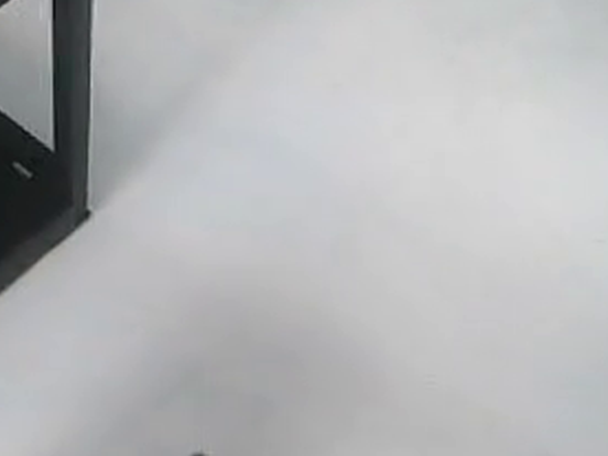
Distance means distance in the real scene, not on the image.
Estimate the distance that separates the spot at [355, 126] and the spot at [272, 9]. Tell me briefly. approx 8.7 centimeters
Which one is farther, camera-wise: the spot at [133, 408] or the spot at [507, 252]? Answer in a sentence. The spot at [507, 252] is further.
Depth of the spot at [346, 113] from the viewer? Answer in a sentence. That's 53.6 centimeters.
